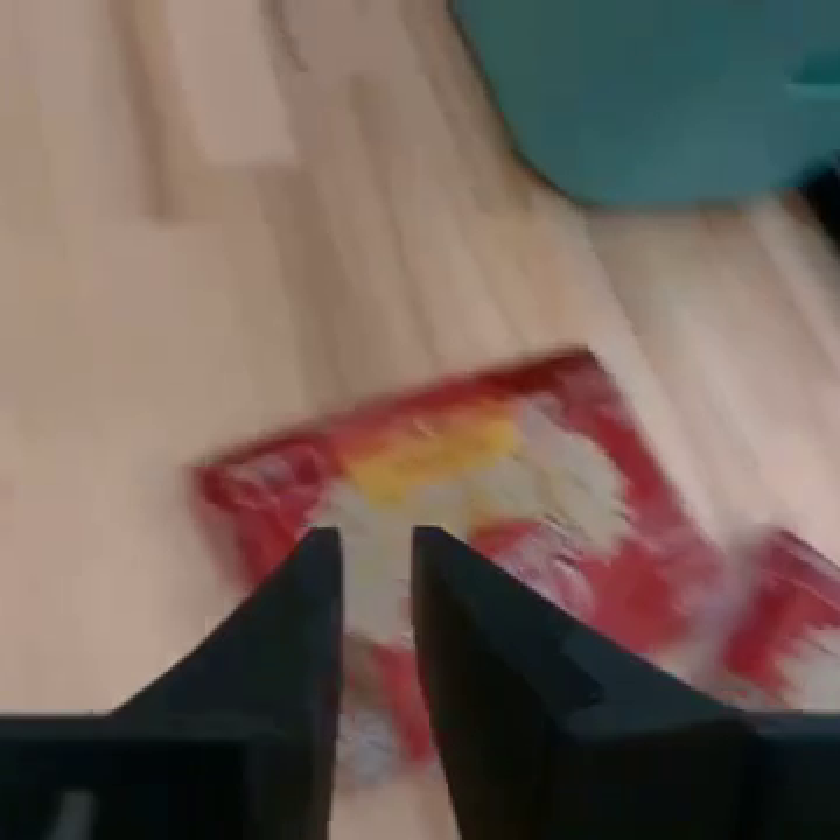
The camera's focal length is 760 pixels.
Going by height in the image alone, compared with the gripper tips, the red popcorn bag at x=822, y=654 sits lower.
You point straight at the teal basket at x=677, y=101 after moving 5 in right and 3 in up.
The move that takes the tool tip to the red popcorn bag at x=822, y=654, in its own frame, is 6 in right, 4 in down and 4 in forward.
